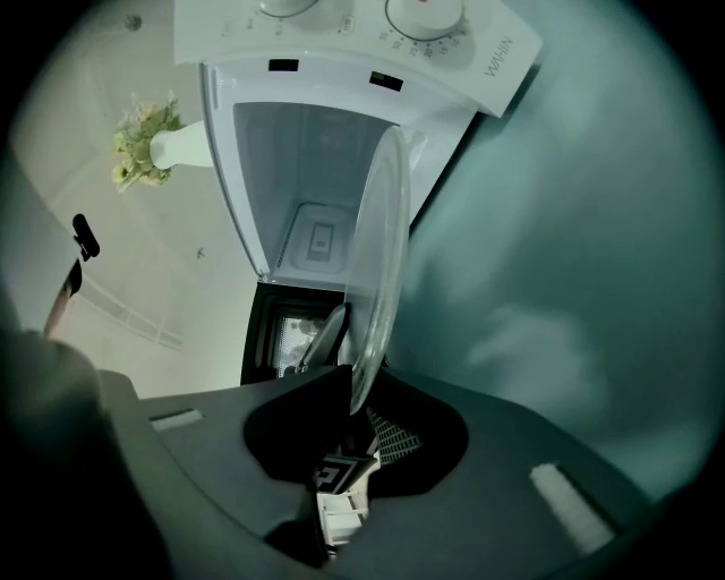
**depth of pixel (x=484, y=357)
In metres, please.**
It's about 0.107m away.

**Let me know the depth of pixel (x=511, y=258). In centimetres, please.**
9.3cm or so.

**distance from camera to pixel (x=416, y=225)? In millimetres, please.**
It's about 214mm away.

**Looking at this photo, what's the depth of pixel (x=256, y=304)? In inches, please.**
Depth: 11.4in.

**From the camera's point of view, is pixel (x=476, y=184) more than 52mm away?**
yes

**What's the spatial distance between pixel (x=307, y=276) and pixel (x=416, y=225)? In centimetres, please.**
Roughly 22.3cm in a straight line.

